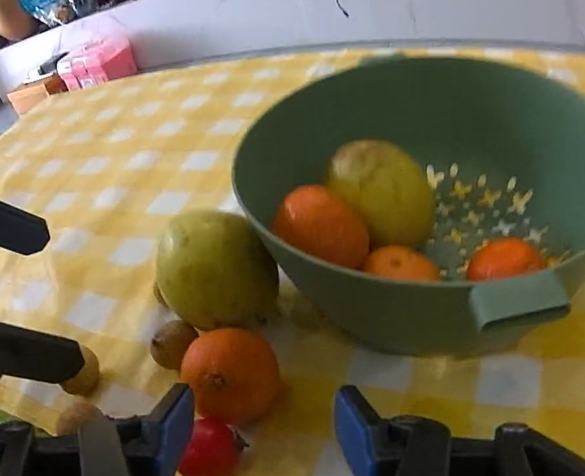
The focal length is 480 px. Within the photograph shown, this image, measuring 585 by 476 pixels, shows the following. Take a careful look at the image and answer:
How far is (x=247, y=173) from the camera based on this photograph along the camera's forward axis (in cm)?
23.9

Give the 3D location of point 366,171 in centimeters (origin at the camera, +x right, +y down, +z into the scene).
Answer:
(3.6, -3.2, 23.6)

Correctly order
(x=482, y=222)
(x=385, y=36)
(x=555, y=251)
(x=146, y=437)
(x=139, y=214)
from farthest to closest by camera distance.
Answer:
(x=385, y=36) > (x=139, y=214) > (x=482, y=222) > (x=555, y=251) > (x=146, y=437)

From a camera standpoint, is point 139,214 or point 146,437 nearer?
point 146,437

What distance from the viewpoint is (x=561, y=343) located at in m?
0.21

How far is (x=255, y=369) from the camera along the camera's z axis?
0.666ft

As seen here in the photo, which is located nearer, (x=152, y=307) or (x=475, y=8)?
(x=152, y=307)

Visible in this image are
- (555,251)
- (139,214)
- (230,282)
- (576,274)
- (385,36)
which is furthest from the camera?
(385,36)

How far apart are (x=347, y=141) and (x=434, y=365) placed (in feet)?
0.50

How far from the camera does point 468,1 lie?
141.1 centimetres

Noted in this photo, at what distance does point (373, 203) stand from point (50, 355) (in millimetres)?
159

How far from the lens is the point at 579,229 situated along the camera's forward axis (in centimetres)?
22.9

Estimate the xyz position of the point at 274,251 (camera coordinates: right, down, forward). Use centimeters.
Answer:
(-0.7, 0.5, 19.4)

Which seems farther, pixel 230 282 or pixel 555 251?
pixel 555 251

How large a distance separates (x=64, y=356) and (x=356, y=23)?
1.66 metres

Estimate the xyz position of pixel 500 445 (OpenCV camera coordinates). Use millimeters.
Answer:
(40, 38, 80)

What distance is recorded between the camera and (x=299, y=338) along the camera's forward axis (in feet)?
0.81

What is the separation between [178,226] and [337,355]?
0.10m

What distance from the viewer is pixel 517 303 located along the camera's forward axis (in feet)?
0.46

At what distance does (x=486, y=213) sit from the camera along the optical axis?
0.950ft

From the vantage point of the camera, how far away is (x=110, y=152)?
0.47 m

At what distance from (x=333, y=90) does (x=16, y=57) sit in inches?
93.94

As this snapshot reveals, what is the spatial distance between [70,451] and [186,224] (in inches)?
6.31
